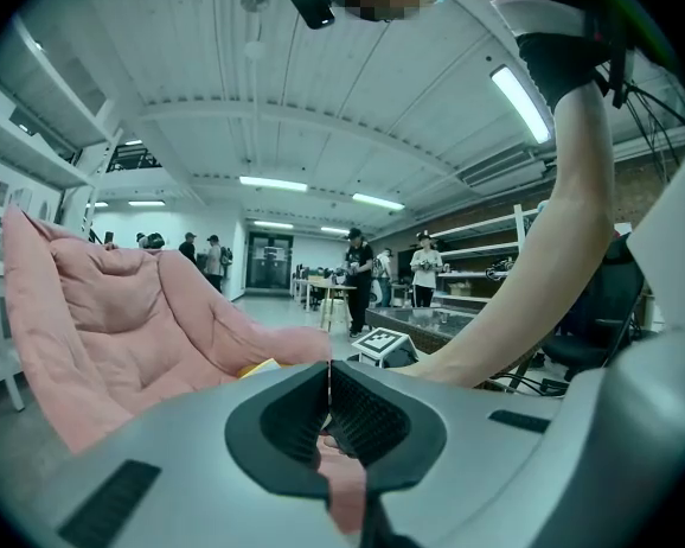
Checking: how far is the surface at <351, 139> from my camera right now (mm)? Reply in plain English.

The surface at <351, 139> is at a depth of 2357 millimeters.

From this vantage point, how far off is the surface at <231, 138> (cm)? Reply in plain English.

The surface at <231, 138> has a depth from the camera of 211.4 centimeters.

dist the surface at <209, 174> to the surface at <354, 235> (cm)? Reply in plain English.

The surface at <209, 174> and the surface at <354, 235> sit about 341.7 centimeters from each other.

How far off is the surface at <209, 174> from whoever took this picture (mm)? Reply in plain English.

Looking through the camera, the surface at <209, 174> is about 2975 millimeters away.

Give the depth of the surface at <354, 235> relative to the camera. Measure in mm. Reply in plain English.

The depth of the surface at <354, 235> is 2666 millimeters.

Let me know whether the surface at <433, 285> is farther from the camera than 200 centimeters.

yes

